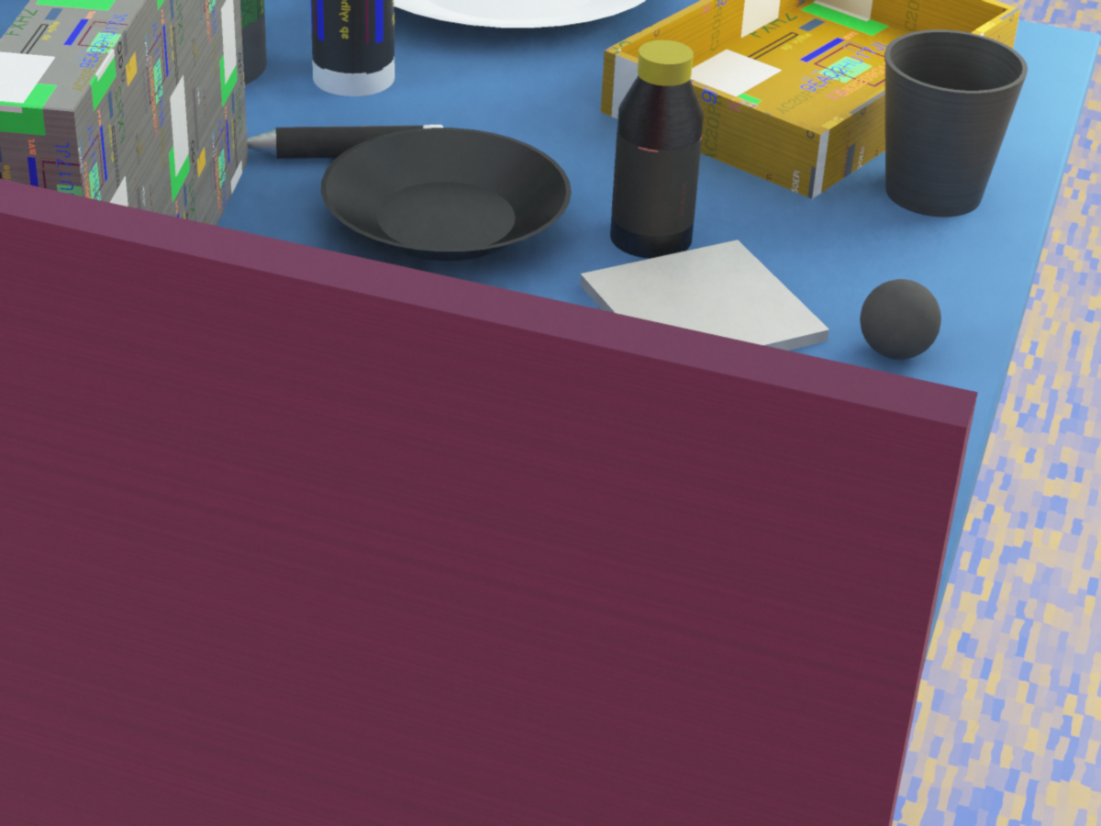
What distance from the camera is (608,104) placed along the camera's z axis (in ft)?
4.31

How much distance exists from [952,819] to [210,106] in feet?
2.99

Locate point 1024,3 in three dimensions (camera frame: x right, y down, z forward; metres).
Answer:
(0.698, -0.603, 3.028)

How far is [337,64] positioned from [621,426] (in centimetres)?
71.4

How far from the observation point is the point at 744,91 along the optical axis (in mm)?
1347

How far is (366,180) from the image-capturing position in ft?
3.98

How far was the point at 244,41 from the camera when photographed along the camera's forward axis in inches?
51.77

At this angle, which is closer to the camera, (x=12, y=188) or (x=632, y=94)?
(x=12, y=188)

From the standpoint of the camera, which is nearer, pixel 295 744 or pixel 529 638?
pixel 529 638

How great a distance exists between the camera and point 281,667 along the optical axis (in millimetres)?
770

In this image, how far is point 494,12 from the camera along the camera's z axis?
1.43 m

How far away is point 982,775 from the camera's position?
173.8 centimetres

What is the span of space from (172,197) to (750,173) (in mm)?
372

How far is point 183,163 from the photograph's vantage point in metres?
1.10

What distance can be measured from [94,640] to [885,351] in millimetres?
474

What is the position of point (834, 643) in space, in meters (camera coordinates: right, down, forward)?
(0.093, 0.076, 0.675)

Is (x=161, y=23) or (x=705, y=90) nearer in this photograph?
(x=161, y=23)
